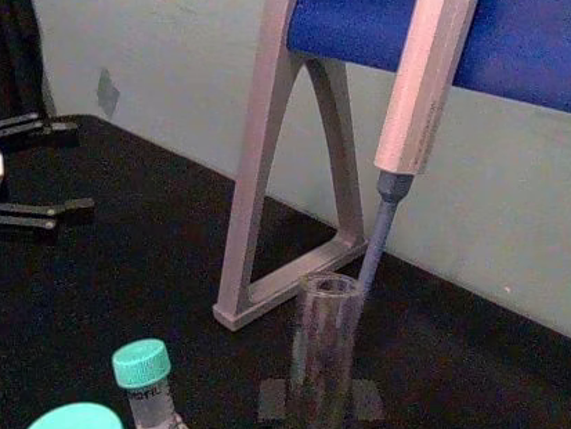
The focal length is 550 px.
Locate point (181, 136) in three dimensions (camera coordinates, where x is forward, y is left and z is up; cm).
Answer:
(71.0, 13.4, 10.1)

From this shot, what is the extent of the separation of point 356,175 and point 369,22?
17.4cm

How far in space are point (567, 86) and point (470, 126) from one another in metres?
0.176

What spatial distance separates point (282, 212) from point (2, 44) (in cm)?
63.0

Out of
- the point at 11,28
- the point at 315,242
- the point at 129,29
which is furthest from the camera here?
the point at 11,28

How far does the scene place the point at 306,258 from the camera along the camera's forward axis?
1.564 feet

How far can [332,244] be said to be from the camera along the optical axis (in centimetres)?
49.5

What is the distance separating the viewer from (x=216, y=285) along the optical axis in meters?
0.466

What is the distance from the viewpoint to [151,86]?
2.376 ft

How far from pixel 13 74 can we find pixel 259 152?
29.19 inches

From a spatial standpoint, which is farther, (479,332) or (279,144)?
(279,144)

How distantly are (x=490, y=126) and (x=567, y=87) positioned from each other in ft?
0.546

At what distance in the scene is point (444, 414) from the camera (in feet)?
1.122

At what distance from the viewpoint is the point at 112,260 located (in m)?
0.503

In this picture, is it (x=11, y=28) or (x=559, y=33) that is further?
(x=11, y=28)

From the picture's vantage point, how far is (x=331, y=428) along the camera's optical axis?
140 millimetres

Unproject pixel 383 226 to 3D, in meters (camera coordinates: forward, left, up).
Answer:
(0.293, -0.053, -0.006)

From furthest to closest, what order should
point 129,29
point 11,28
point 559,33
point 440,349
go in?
1. point 11,28
2. point 129,29
3. point 440,349
4. point 559,33

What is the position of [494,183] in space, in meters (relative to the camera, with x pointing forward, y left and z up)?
(0.414, -0.160, 0.024)

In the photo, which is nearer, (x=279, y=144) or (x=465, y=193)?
(x=465, y=193)

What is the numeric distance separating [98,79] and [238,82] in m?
0.330

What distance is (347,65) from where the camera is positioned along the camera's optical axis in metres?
0.477

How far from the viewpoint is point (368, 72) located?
467 millimetres
